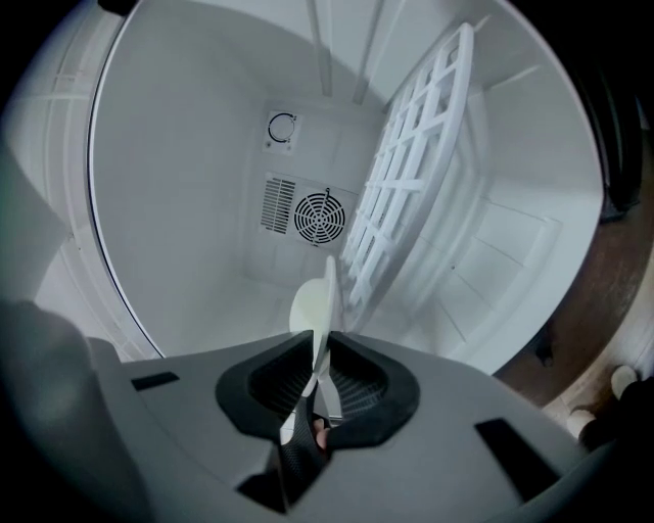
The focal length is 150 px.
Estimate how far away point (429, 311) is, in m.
0.26
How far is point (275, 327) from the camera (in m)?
0.24
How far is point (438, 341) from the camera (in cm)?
21.3
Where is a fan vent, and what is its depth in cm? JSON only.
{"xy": [319, 212], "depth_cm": 23.4}
